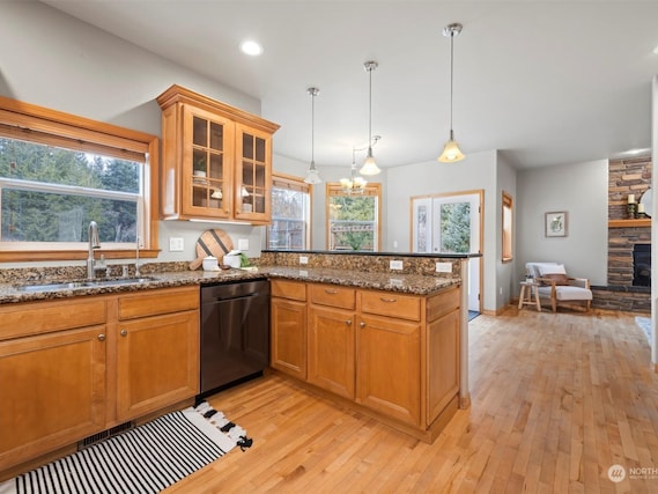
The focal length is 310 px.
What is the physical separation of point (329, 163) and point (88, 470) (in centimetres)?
539

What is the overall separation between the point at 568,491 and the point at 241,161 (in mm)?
3025

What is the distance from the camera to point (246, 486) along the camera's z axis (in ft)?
4.99

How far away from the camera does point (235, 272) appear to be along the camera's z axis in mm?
2618

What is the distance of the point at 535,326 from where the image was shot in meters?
4.47

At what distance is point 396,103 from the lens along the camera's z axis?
347 cm

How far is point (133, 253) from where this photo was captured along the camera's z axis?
2.39 meters

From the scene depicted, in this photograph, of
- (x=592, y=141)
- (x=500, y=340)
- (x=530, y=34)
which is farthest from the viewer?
(x=592, y=141)

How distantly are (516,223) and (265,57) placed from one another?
6.10 m

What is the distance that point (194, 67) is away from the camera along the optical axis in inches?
108

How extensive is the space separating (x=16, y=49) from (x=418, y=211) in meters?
5.56

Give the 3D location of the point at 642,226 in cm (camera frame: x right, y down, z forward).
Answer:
(550, -37, 556)

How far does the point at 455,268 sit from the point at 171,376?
2.07 meters

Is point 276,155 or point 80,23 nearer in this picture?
point 80,23

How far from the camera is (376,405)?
201 centimetres

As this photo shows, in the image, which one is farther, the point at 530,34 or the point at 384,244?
the point at 384,244

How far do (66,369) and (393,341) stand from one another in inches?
71.4

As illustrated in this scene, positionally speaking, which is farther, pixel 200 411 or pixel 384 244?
pixel 384 244

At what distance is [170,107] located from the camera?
2.46m

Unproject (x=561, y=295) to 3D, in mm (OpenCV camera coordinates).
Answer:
(3951, 826, 5362)

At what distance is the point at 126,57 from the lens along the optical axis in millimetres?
2372

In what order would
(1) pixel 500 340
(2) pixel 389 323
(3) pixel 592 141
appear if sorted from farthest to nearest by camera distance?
1. (3) pixel 592 141
2. (1) pixel 500 340
3. (2) pixel 389 323

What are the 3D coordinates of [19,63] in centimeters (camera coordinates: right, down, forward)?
(-193, -115, 191)
